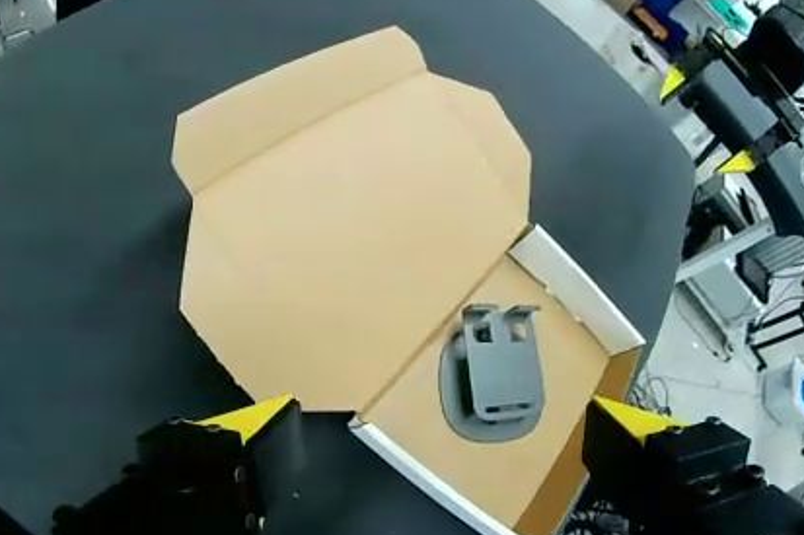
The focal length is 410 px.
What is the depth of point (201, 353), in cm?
21.1
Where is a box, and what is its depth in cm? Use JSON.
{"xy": [584, 312], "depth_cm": 32.5}
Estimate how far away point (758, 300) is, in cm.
145.5
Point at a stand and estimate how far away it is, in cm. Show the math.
Pixel: (495, 372)
Endpoints: (438, 373), (542, 373)
Apparent size = 542 − 438 = 104 px
True size ≈ 7.3 cm
Depth = focal length × true size ÷ apparent size = 410 × 7.3 ÷ 104 = 28.8 cm
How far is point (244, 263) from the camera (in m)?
0.176
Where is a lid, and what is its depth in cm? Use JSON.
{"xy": [335, 216], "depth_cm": 21.2}
